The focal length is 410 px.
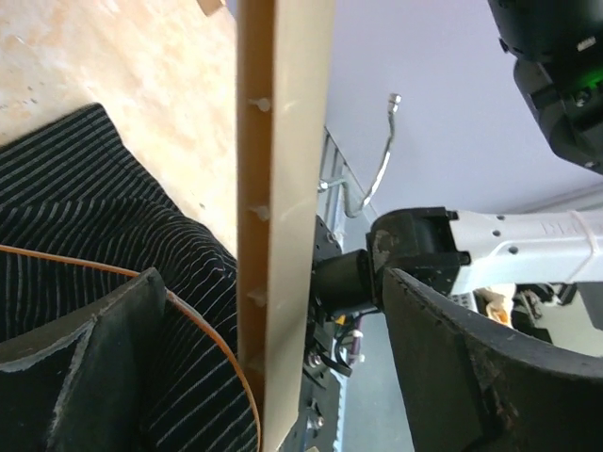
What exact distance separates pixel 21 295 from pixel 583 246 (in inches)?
15.87

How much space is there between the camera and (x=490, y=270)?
36.1cm

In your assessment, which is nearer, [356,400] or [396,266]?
[396,266]

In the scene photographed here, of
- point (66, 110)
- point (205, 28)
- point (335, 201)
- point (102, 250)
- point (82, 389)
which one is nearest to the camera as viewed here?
point (82, 389)

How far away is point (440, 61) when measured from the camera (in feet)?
1.915

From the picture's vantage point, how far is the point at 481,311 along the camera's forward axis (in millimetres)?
731

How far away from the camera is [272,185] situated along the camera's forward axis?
0.316 ft

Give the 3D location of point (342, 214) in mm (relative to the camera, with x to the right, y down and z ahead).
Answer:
(59, -17, 608)

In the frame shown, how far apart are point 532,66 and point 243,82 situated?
0.214 metres

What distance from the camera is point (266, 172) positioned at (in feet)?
0.312

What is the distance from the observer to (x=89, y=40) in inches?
10.83

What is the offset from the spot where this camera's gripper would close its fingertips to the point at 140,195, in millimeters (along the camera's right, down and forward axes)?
(-95, -39, 111)

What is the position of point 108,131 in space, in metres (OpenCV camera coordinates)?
(-0.129, -0.063, 0.262)

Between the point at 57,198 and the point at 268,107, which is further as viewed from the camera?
the point at 57,198

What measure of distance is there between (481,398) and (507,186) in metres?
0.693

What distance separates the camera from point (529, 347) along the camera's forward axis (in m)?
0.082

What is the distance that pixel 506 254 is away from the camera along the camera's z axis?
0.356 meters

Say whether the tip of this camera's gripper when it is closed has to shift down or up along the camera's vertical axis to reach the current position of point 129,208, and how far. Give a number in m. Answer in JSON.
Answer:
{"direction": "up", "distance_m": 0.030}

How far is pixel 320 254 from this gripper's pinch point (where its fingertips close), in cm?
32.4

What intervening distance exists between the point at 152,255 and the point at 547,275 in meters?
0.335

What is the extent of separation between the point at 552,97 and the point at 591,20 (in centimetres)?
4.3

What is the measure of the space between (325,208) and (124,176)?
334 mm

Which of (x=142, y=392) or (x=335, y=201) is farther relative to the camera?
(x=335, y=201)

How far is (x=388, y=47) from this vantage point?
22.83 inches

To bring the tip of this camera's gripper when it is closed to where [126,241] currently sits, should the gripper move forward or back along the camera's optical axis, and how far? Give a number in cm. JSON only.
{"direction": "forward", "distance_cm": 7.0}

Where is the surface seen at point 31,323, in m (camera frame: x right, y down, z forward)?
(-0.119, 0.043, 0.170)

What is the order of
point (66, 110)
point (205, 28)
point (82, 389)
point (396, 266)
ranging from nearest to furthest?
point (82, 389), point (66, 110), point (396, 266), point (205, 28)
